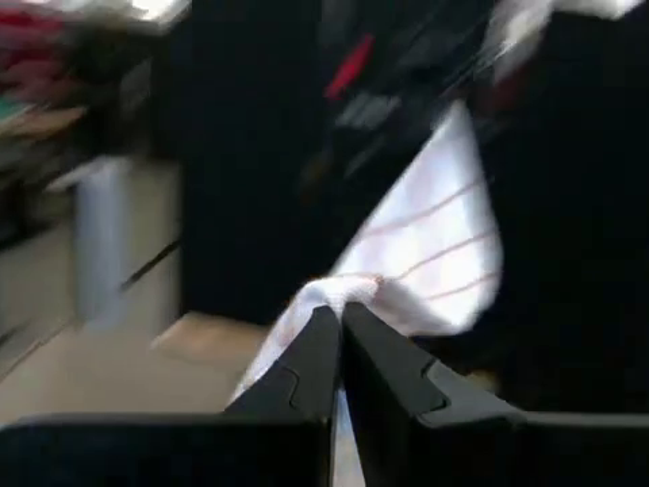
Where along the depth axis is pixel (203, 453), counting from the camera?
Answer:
3.3 cm
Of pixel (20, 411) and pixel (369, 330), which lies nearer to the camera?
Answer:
pixel (369, 330)
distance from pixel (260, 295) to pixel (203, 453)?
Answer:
98.8 cm
